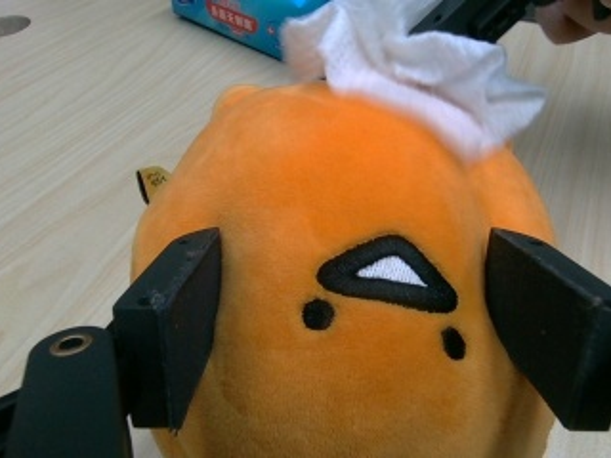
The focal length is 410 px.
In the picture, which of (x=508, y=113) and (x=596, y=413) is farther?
(x=508, y=113)

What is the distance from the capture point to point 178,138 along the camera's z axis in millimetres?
258

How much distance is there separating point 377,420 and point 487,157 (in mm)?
68

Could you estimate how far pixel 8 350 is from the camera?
0.551ft

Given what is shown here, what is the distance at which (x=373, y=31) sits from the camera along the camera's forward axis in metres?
0.110

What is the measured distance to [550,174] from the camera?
0.745 feet

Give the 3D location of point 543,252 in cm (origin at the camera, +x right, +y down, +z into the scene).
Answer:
(4.6, 0.5, 7.8)

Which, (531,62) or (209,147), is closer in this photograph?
(209,147)

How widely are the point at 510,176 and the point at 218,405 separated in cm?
8.7

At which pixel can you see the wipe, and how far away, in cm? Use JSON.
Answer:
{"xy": [409, 67], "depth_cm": 10.7}

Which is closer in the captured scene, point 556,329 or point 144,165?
point 556,329

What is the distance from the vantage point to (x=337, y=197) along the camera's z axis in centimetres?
8.7

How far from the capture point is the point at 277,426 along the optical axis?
0.079 meters

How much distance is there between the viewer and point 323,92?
103mm

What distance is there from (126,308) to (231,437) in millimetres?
38

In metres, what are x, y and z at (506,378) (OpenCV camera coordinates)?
(0.042, 0.031, 0.085)

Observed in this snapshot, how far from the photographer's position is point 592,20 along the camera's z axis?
0.181 meters

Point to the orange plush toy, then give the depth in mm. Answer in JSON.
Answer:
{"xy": [361, 287], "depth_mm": 83}

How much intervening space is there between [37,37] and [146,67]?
5.00 inches
